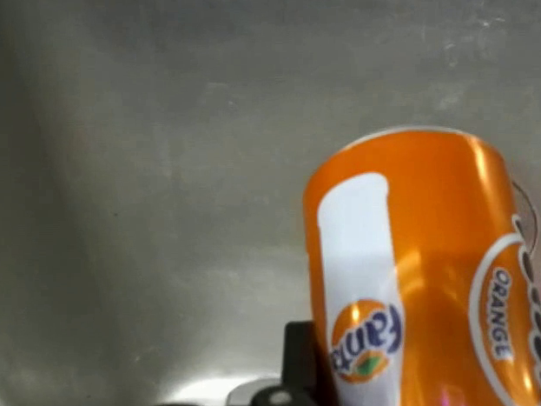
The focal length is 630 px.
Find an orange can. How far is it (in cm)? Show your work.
Position in the image: (424, 241)
Edge pixels: (319, 347), (538, 296)
Size in pixels = √((538 − 319)² + (347 − 296)²) = 225 px
Actual size ≈ 5.2 cm
Depth = focal length × actual size / size in pixels = 630 × 5.2 / 225 = 14.6 cm
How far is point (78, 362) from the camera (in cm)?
30.1
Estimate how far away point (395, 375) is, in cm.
13.4
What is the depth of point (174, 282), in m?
0.349
